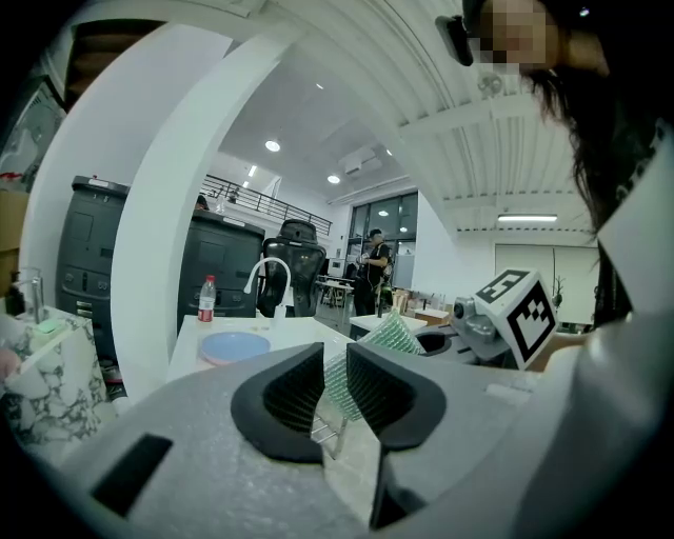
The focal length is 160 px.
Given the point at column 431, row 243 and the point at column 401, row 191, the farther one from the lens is the point at column 401, row 191.
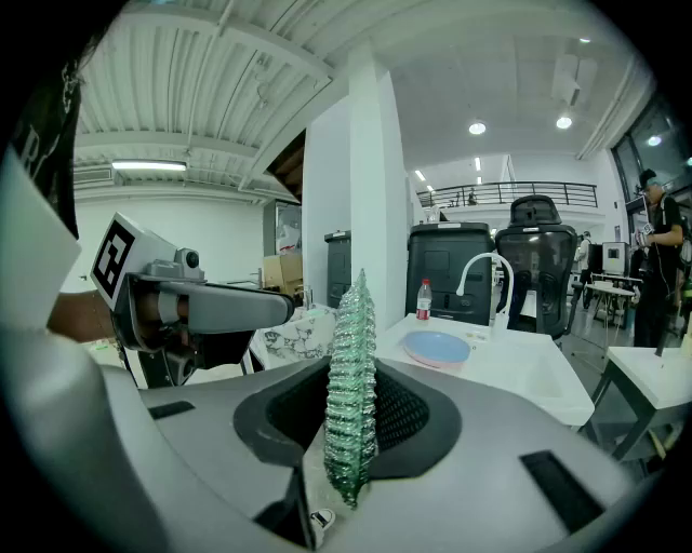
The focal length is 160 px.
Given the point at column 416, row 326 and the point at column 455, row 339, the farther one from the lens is the point at column 416, row 326.
